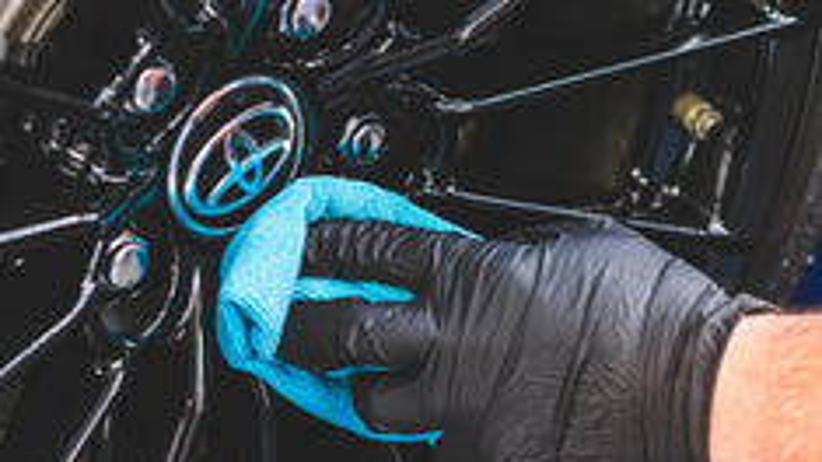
Q1. I want to know how far the black nitrile glove located at (x=526, y=351) is from the camera. Answer in inches. Roughly is fine.
A1. 39 inches

Q2. What's the distance from my viewpoint to pixel (x=225, y=96)? Answer in inches. Roughly is fine.
A2. 38 inches

Q3. how far apart the black nitrile glove located at (x=526, y=351) and the blue microfiber towel located at (x=327, y=397)
Answer in inches. Roughly is fine.
A3. 3 inches

Q4. What depth does the camera see the wheel center cap located at (x=236, y=155) at? Answer in inches. Roughly is fine.
A4. 39 inches

Q5. How far does the camera sit from the blue microfiber towel located at (x=327, y=397)? Answer in inches. Roughly is fine.
A5. 41 inches

Q6. Please verify whether the lens is less than 80 inches from pixel (x=652, y=442). True or false?
A6. True

Q7. How far away does pixel (x=631, y=306) sit from the point where this was shot? Answer in inches. Roughly is fine.
A7. 39 inches

Q8. Say how far the wheel center cap located at (x=236, y=155) is from pixel (x=631, y=306). Answer in inches. Roughly is fine.
A8. 6 inches

